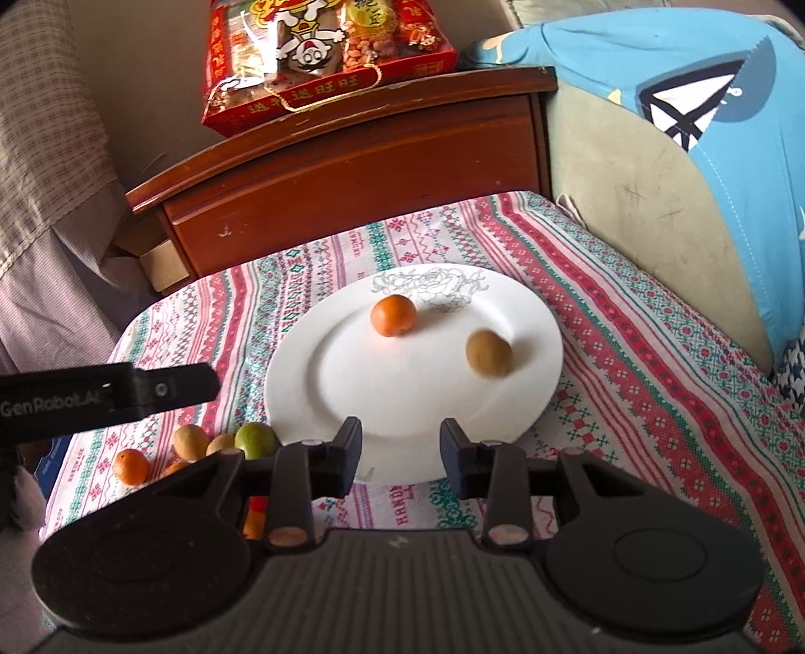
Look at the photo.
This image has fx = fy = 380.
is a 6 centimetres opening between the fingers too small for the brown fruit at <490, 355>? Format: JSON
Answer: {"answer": false}
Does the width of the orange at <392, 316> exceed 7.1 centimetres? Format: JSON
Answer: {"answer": false}
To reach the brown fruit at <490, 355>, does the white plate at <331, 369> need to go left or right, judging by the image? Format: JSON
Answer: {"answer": "right"}
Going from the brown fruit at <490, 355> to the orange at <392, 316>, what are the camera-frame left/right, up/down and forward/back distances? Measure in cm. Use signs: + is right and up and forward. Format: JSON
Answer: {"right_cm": -6.0, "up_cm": 2.6, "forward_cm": 4.8}
